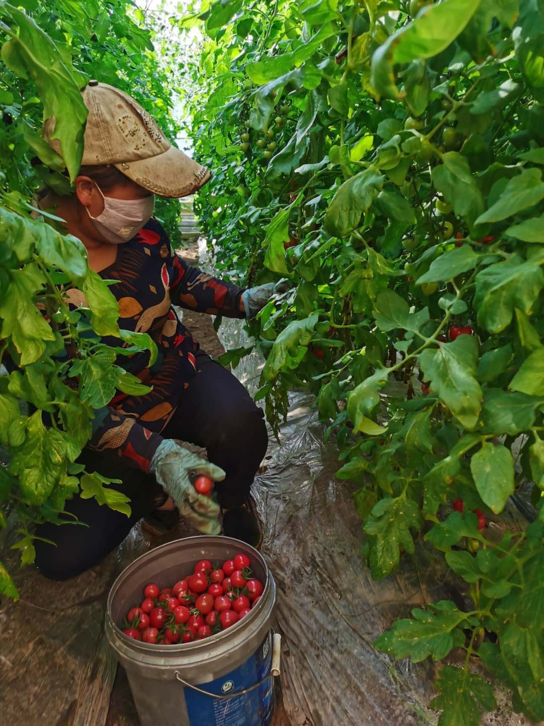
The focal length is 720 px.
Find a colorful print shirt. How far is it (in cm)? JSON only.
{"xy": [163, 325], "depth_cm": 135.8}
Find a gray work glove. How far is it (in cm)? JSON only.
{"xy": [182, 486], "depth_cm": 108.4}
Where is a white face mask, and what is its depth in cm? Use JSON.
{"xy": [123, 217], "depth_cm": 117.5}
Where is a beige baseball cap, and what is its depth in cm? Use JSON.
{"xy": [133, 143], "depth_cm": 113.6}
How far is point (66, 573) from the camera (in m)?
1.196
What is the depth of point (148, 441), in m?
1.146
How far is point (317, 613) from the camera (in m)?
1.151
